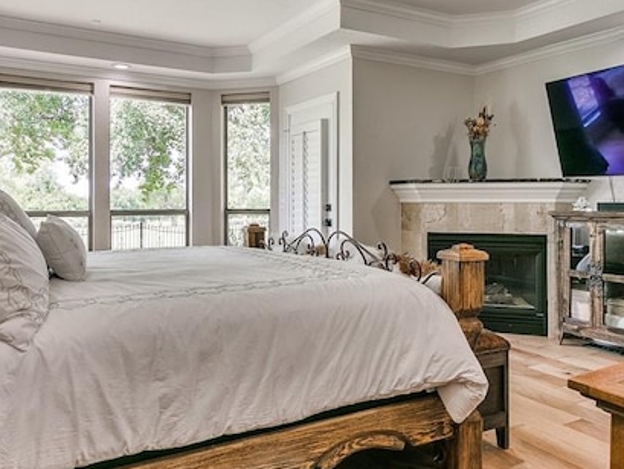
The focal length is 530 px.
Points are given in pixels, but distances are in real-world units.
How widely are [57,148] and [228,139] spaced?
5.81 ft

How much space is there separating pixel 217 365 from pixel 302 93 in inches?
163

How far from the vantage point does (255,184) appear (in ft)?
19.8

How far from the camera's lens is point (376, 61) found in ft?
15.4

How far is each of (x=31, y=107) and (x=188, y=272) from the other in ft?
12.9

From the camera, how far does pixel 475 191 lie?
4629 millimetres

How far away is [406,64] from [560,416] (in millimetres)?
3219

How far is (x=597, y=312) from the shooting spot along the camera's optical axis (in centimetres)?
402

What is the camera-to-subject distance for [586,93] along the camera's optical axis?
13.7 feet

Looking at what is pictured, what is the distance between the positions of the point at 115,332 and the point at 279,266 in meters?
1.00

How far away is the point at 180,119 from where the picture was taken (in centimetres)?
587

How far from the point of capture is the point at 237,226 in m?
6.11

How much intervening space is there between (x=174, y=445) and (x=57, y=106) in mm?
4652

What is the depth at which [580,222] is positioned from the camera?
4100 millimetres

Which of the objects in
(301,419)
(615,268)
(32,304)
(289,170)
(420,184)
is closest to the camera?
(32,304)

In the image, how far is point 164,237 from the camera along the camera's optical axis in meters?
5.84

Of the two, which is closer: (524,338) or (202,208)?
(524,338)

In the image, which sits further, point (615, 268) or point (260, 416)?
point (615, 268)

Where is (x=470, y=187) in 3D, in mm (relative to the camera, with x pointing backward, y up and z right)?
(-4610, 416, 1371)

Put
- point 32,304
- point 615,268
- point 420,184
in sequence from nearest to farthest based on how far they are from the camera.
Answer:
1. point 32,304
2. point 615,268
3. point 420,184

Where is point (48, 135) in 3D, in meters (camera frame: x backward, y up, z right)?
(-5.23, 0.99, -2.62)

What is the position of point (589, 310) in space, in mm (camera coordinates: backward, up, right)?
(-4081, -567, 2090)
